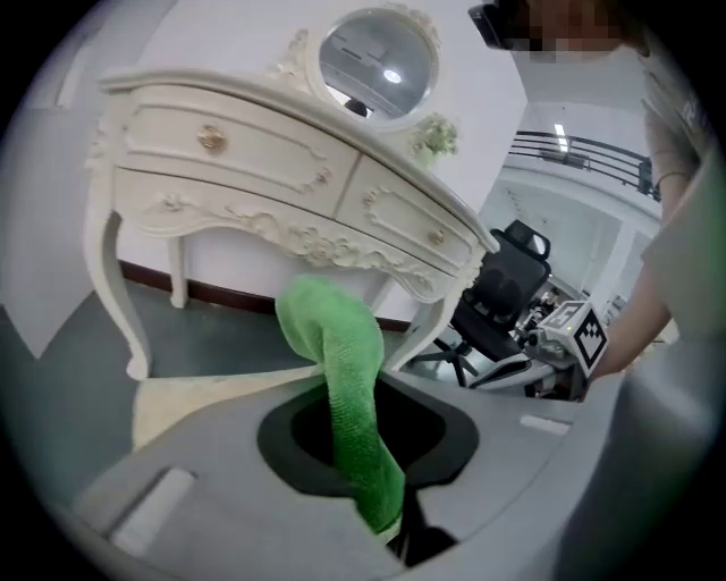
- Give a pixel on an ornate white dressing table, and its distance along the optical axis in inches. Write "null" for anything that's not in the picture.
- (x=284, y=170), 8.3 inches
